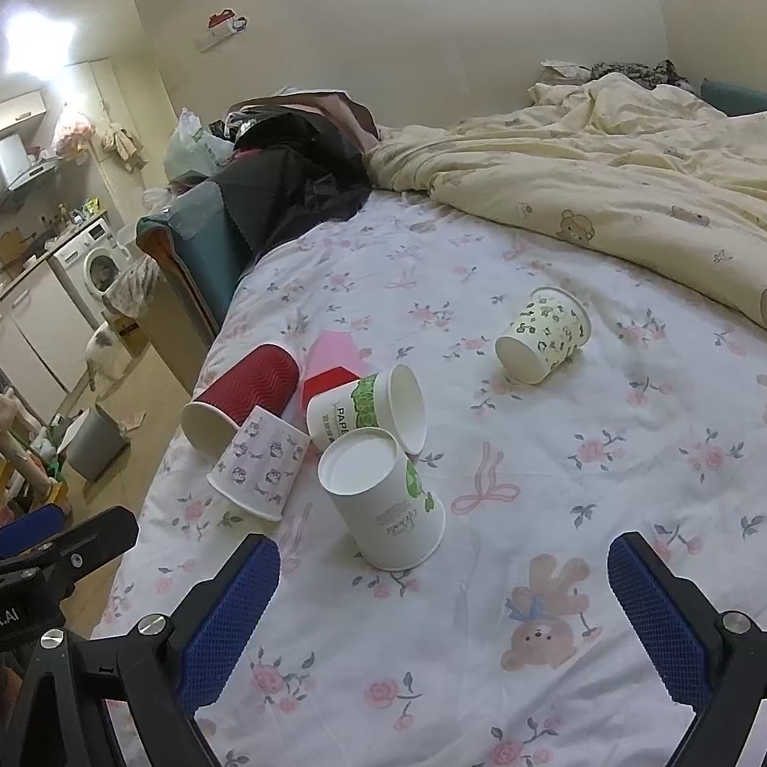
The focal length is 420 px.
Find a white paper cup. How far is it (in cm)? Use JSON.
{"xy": [394, 521], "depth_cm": 24.8}
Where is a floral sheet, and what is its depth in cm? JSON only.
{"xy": [450, 709], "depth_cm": 19.6}
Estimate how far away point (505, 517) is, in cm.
28.5
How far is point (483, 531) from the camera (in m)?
0.283
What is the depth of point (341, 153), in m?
1.016
